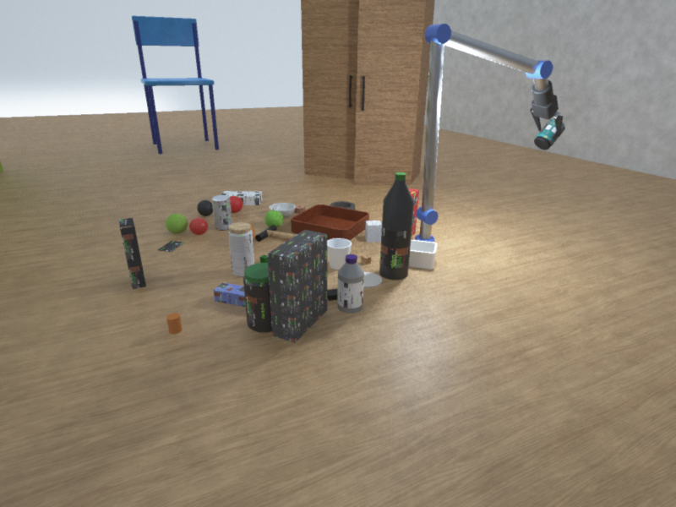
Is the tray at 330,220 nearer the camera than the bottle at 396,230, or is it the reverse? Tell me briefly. The bottle is nearer the lens.
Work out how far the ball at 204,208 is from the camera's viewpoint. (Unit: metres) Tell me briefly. 1.76 metres or so.
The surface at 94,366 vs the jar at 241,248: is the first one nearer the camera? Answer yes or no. yes
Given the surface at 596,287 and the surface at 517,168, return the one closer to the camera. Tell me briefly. The surface at 596,287 is closer to the camera.
